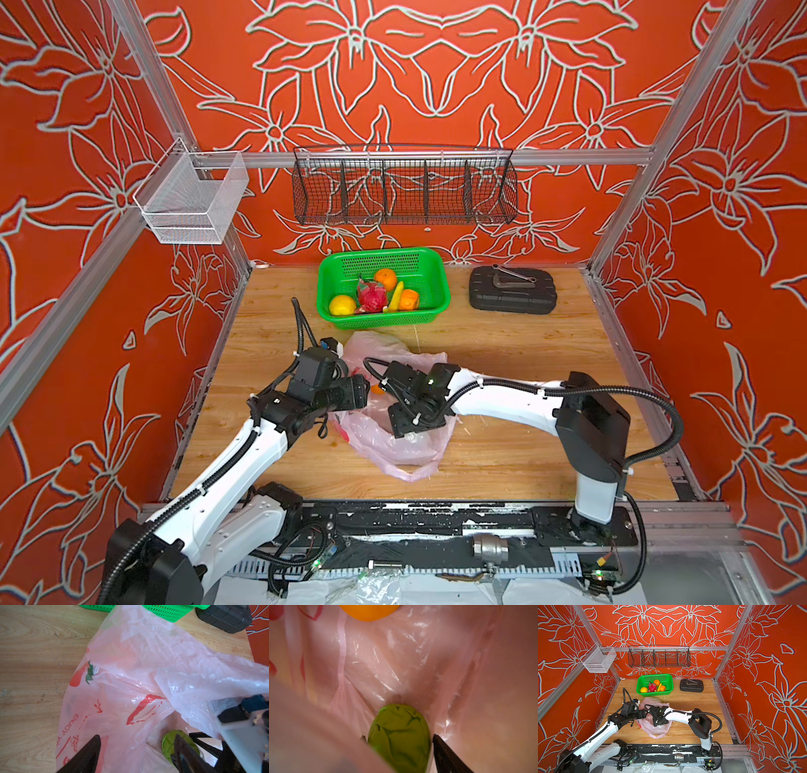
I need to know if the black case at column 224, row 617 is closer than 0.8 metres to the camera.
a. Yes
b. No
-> a
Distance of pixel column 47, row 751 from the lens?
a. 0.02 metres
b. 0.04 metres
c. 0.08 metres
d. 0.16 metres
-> d
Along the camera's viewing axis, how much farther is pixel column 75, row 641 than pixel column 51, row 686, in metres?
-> 0.03 metres
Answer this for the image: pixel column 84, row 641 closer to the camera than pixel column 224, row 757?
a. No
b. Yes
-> a
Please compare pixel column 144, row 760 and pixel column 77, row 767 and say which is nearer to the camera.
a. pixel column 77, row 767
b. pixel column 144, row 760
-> a
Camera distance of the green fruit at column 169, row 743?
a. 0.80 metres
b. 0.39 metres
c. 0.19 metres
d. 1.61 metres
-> c
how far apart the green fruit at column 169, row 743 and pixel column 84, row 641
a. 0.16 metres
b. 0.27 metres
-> b
